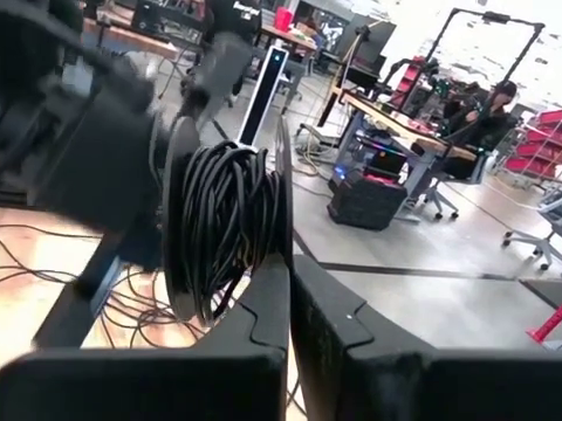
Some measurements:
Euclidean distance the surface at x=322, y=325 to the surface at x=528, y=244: 16 feet
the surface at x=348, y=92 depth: 11 feet
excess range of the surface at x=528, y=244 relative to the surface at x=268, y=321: 13 feet
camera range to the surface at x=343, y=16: 14 feet
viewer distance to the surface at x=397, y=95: 12 feet
